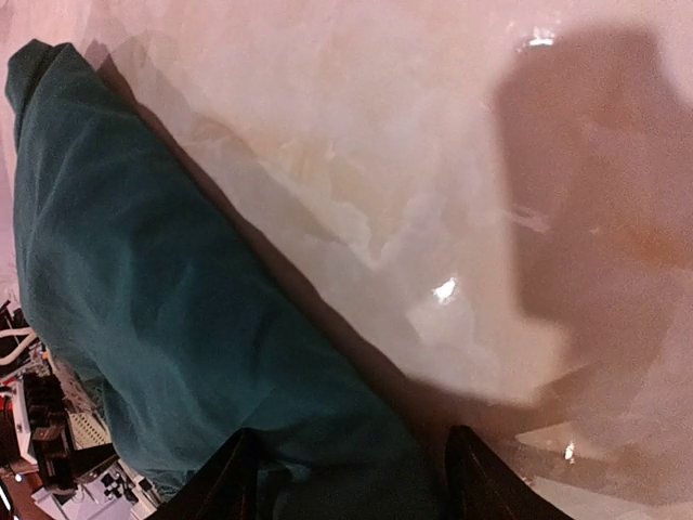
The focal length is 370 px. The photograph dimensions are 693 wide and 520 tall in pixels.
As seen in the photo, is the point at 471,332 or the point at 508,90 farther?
the point at 471,332

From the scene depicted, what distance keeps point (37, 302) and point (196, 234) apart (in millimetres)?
92

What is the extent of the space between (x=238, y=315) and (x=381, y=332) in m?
0.04

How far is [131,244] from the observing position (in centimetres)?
9.1

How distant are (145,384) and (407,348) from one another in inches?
3.17

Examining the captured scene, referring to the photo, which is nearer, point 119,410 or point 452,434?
point 452,434

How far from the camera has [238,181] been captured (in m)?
0.10

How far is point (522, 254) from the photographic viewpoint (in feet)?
0.22

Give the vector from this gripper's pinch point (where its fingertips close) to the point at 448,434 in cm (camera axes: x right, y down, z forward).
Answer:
(2.7, -0.3, 0.1)

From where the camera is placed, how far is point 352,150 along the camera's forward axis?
7.9 cm

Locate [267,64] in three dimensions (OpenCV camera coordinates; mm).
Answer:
(-20, -48, 81)

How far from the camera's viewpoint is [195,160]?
110 mm

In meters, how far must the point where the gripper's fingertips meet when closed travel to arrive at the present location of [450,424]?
0.03

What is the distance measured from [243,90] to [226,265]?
0.05 metres

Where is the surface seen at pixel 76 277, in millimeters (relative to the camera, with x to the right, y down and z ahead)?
(-90, 6, 99)

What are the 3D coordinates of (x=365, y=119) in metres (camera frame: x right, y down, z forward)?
(0.004, -0.029, 0.074)

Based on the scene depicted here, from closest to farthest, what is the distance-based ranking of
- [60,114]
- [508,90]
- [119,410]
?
[508,90], [60,114], [119,410]

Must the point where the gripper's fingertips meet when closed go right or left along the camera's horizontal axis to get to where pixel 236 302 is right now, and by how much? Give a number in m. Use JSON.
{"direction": "left", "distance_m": 0.029}

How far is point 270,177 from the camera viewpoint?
9.5 centimetres

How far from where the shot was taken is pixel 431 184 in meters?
0.07

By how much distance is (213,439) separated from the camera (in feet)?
0.30

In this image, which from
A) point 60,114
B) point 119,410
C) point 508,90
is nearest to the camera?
point 508,90

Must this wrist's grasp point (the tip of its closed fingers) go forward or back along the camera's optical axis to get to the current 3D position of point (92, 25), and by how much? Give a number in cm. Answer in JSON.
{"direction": "forward", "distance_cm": 2.8}

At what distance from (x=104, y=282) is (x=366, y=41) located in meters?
0.10

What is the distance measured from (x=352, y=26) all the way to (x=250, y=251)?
6.6 cm

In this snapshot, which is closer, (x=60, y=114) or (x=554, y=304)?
(x=554, y=304)

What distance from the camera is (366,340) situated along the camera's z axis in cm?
9.8
